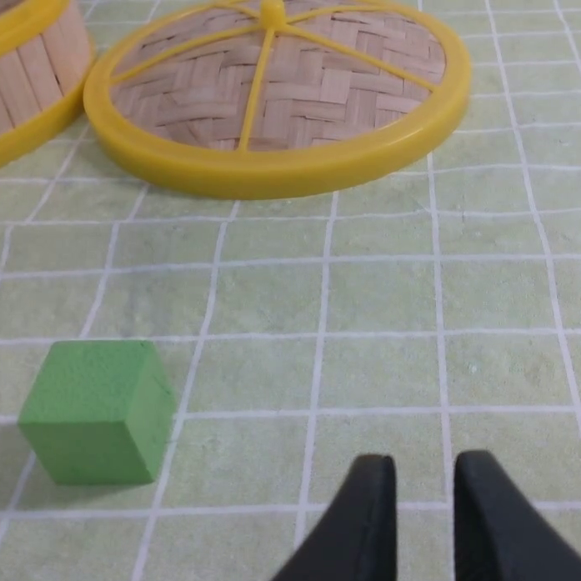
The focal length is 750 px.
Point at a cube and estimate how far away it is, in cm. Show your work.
Location: (93, 408)
Opposite edges: (20, 413), (174, 413)
Span in pixels = 174 - 20 = 154 px
Real span ~ 5.2 cm
Depth = focal length * real span / span in pixels = 750 * 5.2 / 154 = 25.3 cm
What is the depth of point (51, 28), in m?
0.42
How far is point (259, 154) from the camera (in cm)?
38.3
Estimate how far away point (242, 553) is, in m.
0.24
